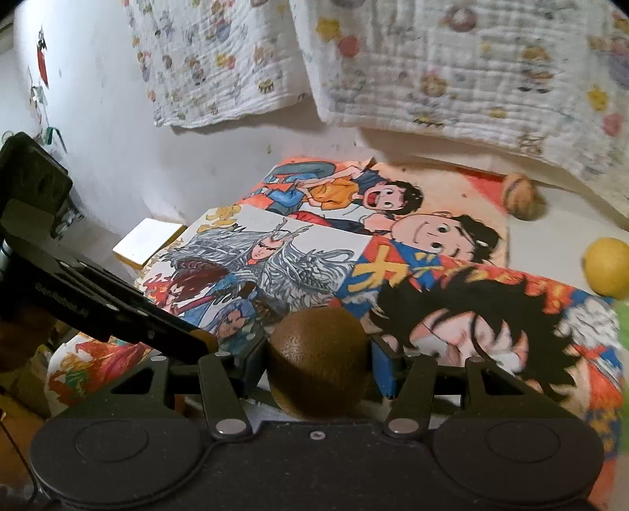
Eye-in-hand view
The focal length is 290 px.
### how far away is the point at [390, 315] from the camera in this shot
23.6 cm

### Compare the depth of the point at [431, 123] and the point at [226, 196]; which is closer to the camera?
The point at [431, 123]

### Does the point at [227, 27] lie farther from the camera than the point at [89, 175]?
No

